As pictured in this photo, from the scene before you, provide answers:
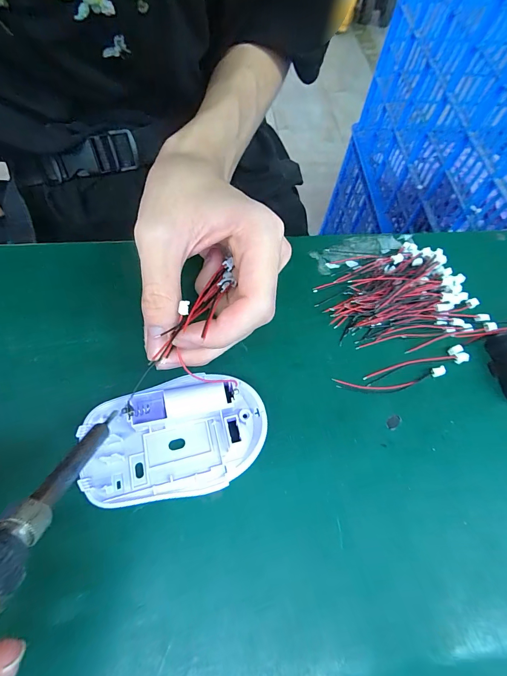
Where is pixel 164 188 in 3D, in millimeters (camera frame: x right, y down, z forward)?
(-45, -76, 165)

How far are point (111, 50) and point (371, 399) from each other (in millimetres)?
287

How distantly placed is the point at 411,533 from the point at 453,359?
0.352 ft

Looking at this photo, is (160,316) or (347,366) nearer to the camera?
(160,316)

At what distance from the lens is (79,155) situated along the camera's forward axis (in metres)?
0.290

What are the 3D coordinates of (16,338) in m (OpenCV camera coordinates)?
(-0.148, 0.000, 0.202)

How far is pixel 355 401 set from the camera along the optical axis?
0.195 m

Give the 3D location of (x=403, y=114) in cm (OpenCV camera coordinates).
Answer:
(28.9, -42.9, 62.5)

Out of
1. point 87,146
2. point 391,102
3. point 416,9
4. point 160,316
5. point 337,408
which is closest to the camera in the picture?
point 160,316

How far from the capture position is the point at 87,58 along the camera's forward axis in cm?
22.3

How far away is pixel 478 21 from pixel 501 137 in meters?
0.175

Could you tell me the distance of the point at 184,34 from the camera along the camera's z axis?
225 mm

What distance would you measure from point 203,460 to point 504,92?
55.3 centimetres

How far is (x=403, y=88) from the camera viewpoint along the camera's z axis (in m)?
0.621

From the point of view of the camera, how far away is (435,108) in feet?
1.751

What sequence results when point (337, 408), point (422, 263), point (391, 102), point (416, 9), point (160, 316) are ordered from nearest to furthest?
point (160, 316)
point (337, 408)
point (422, 263)
point (416, 9)
point (391, 102)

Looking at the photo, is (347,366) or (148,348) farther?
(347,366)

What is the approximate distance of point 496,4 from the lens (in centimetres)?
40.9

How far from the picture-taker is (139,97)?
0.868 feet

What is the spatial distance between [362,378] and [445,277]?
99 mm

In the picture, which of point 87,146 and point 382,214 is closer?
point 87,146

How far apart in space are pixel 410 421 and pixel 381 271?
0.109 meters

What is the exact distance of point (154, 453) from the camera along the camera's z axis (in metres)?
0.173
